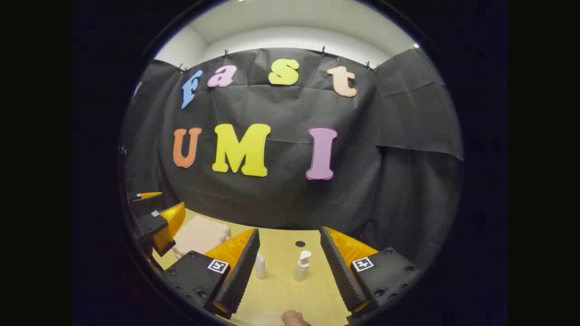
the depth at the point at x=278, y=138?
About 0.747m.
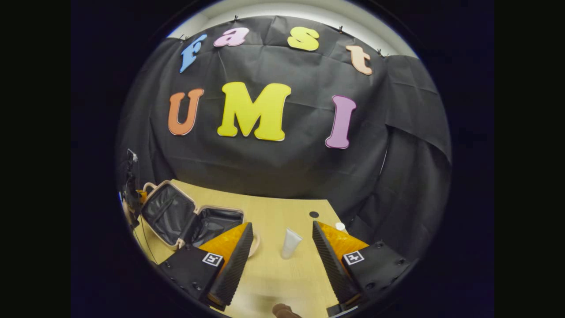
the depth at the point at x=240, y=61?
About 0.530m.
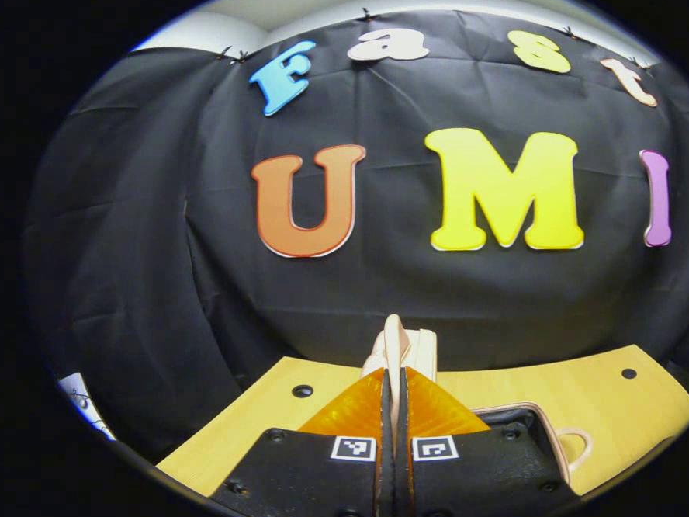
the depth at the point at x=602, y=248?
About 0.328m.
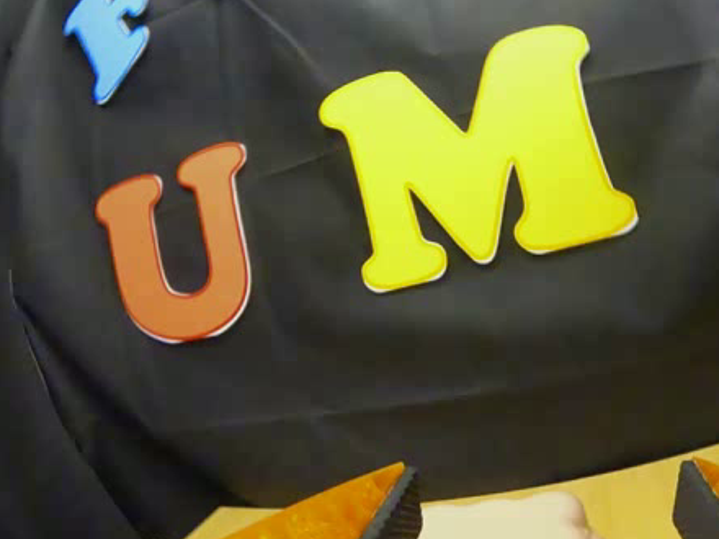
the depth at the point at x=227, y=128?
About 0.738m.
